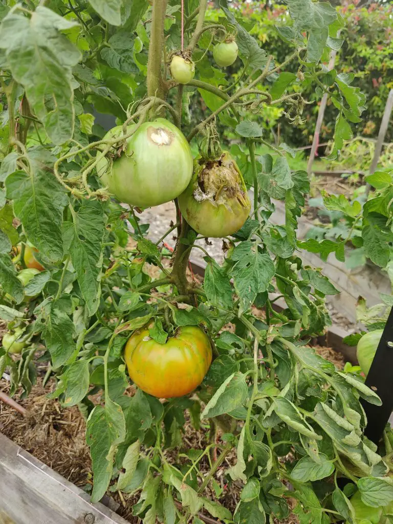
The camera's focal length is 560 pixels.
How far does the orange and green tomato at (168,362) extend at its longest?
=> about 9.0 cm
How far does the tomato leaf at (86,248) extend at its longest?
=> about 10.4 cm
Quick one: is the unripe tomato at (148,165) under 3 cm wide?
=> no
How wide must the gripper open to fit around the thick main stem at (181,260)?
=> about 1.6 cm
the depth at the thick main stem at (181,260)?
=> about 63.2 cm
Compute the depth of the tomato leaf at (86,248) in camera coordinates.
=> about 51.0 cm
